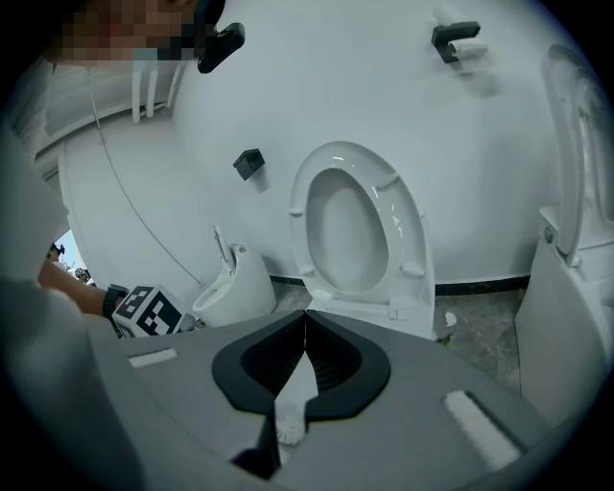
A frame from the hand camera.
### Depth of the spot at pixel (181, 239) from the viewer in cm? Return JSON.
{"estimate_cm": 133.6}

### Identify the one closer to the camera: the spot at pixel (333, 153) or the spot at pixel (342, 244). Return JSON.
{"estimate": "spot at pixel (333, 153)"}

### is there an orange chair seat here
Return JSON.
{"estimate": false}

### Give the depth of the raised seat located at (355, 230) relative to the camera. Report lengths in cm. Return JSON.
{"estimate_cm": 36.4}

